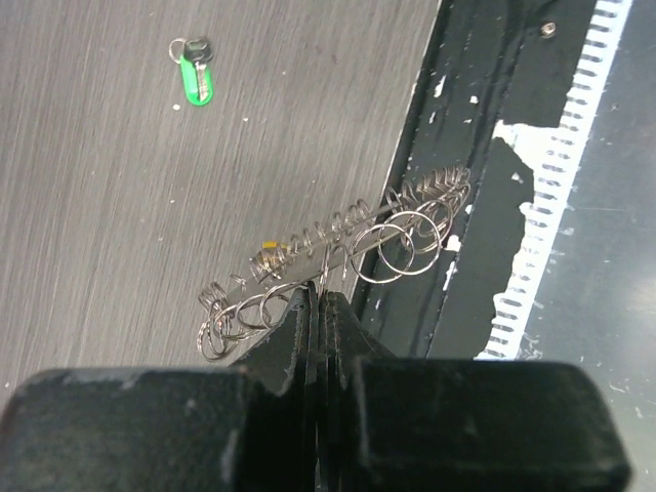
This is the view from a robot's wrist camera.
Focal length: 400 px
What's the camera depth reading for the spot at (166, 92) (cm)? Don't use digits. Thirty-four centimetres
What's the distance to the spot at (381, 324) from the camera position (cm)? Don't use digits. Thirty-three centimetres
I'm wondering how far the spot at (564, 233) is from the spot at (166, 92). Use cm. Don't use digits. Thirty-four centimetres
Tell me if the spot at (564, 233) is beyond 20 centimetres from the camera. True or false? True
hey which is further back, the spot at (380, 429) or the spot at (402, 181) The spot at (402, 181)
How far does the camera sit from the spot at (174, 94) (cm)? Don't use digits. Thirty-four centimetres
